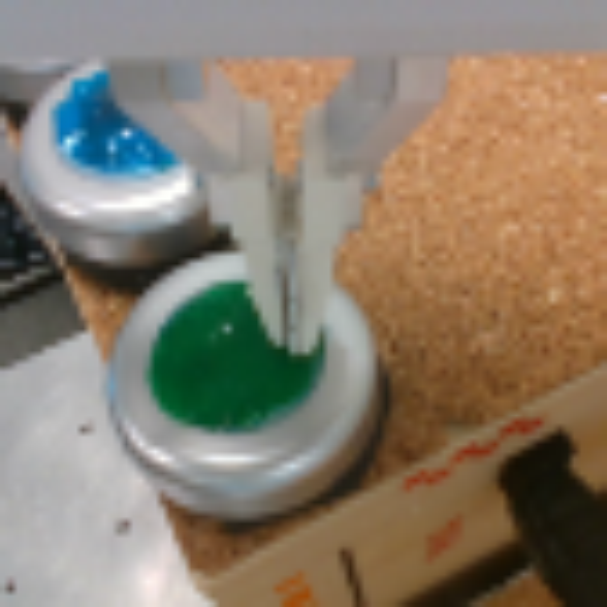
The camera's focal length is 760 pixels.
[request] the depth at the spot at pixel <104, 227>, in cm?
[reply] Approximately 20.9 cm.
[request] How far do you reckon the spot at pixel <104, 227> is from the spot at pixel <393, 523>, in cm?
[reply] Approximately 12.6 cm.
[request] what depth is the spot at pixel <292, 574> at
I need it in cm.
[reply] Approximately 22.5 cm.
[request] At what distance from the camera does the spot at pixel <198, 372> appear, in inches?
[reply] Approximately 6.9 in.
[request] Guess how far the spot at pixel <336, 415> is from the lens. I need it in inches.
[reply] Approximately 6.9 in.
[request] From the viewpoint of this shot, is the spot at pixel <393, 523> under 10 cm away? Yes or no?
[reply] No.
